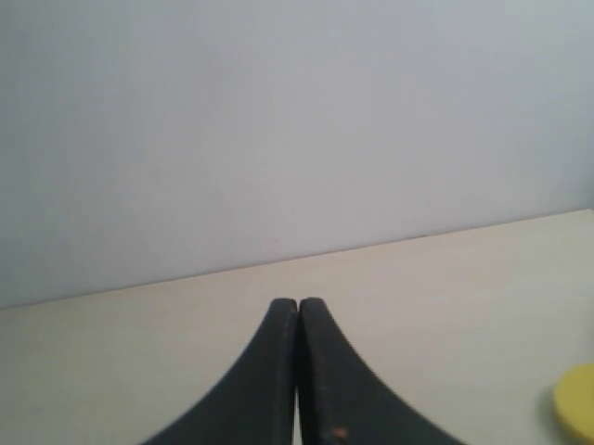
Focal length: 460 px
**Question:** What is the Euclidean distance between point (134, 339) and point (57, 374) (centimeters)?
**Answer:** 12.6

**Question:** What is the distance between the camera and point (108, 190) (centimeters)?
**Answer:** 80.7

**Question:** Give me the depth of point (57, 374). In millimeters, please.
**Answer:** 746

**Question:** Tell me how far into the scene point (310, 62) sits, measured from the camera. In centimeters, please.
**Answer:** 68.4

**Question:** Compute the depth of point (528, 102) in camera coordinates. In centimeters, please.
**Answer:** 70.7

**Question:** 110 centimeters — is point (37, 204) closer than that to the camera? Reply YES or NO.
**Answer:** YES.

